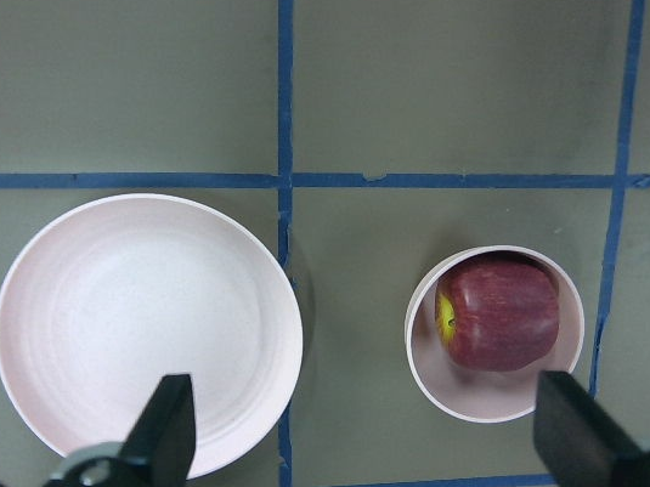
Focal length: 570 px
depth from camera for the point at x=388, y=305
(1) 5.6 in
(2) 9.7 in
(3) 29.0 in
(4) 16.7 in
(4)
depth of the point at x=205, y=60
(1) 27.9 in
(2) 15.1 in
(2)
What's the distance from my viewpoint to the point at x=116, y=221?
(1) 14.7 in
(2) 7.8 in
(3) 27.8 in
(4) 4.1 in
(1)
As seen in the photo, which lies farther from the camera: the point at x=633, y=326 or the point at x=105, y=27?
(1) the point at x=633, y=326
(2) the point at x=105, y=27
(1)
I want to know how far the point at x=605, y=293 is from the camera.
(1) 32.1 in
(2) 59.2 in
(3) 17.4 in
(3)
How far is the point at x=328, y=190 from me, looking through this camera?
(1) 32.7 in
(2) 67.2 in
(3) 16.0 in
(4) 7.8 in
(3)
